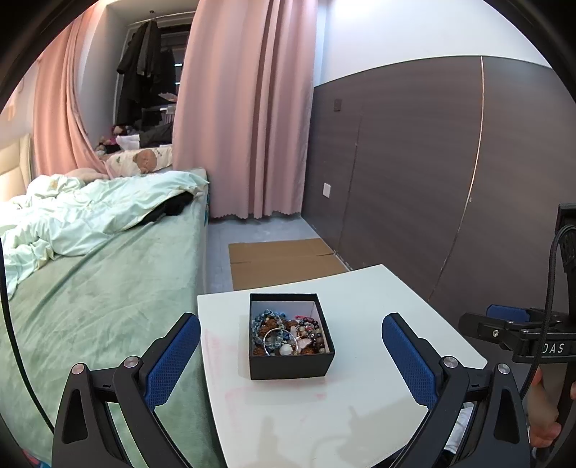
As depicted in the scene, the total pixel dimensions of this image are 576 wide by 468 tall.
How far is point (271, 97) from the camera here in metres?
1.345

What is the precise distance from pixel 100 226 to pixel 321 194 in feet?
4.577

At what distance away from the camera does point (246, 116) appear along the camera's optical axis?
4.434 feet

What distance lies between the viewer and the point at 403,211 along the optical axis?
0.852 m

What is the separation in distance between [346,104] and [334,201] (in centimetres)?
65.3

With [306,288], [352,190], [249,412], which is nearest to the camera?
[249,412]

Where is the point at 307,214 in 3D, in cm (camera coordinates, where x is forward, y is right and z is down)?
(185.5, 14.5, -30.5)

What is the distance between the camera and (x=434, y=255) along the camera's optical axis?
0.711 m

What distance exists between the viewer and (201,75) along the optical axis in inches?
44.65

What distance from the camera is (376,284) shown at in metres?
0.462

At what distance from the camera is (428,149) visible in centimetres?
66.8

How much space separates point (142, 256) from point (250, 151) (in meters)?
1.254

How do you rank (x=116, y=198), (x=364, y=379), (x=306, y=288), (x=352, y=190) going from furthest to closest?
(x=352, y=190) > (x=116, y=198) > (x=306, y=288) > (x=364, y=379)

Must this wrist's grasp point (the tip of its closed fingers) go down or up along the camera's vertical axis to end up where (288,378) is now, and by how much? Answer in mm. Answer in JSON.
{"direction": "down", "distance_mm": 136}

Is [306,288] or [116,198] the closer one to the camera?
[306,288]

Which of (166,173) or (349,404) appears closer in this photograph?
(349,404)

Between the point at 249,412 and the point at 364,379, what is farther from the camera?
the point at 364,379

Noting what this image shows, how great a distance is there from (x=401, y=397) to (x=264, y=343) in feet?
0.693

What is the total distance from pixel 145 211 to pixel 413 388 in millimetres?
799

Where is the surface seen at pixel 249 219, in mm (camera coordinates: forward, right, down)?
(1863, -348, -262)

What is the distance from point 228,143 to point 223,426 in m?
1.648

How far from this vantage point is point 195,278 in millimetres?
457

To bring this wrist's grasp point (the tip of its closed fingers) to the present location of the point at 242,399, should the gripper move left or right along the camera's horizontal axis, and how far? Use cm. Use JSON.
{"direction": "left", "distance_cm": 5.9}

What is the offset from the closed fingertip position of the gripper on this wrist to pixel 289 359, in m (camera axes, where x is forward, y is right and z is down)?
(0.106, 0.000, 0.092)

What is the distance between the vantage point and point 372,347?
315 millimetres

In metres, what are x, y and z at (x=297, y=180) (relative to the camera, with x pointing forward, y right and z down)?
(1.739, 0.064, -0.561)

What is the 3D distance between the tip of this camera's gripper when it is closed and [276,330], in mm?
190
